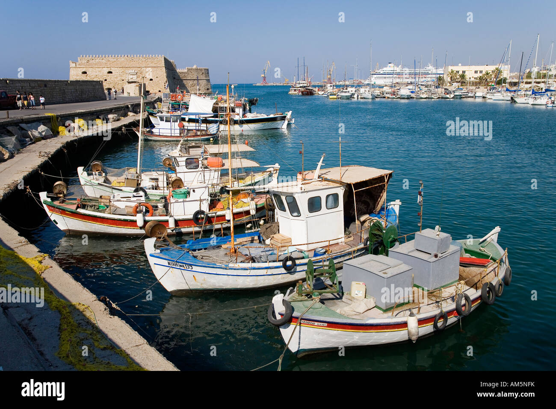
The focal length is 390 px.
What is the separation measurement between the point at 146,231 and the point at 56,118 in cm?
2301

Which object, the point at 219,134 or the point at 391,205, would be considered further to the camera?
the point at 219,134

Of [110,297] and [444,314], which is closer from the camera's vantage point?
[444,314]

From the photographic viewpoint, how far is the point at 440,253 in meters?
11.1

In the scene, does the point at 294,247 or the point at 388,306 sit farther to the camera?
the point at 294,247

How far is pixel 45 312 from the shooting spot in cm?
880

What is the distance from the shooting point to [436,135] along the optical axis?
4847 centimetres

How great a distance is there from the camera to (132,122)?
50.2 m

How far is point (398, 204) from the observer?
1675 cm

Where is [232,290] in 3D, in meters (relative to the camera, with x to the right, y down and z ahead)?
(-1.56, 2.94, 13.52)

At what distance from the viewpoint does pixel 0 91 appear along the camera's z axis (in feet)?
115

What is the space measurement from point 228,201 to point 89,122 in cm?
2773

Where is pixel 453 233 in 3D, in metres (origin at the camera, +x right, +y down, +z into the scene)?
(8.11, 1.35, 18.22)

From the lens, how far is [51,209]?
18.7m

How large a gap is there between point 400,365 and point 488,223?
1225 centimetres

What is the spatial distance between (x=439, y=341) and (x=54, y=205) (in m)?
17.2

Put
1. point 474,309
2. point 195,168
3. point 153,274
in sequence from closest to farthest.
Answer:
1. point 474,309
2. point 153,274
3. point 195,168

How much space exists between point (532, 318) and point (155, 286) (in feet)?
41.1

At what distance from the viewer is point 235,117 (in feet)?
182

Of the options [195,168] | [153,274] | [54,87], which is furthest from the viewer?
[54,87]

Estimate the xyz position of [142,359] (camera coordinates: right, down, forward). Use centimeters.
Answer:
(-261, 298, 758)

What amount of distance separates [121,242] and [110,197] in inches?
112

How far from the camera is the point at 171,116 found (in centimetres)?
4516
